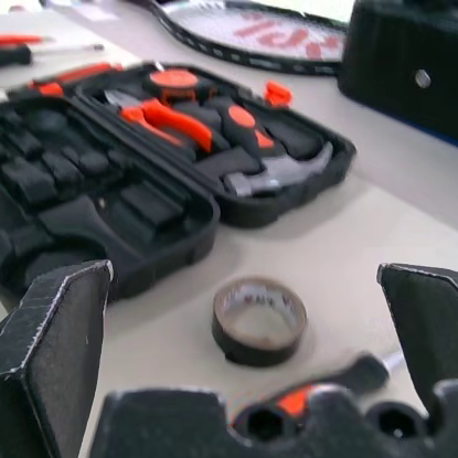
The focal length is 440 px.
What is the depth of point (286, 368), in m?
0.22
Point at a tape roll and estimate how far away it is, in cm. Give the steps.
Pixel: (258, 317)
Edge pixels: (213, 319), (307, 324)
Apparent span = √((307 − 213)² + (324 − 319)²) = 94 px
Physical span ≈ 4.8 cm
Distance = focal length × physical span ÷ apparent span = 440 × 4.8 ÷ 94 = 22.5 cm
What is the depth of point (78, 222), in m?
0.26
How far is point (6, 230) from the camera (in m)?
0.27
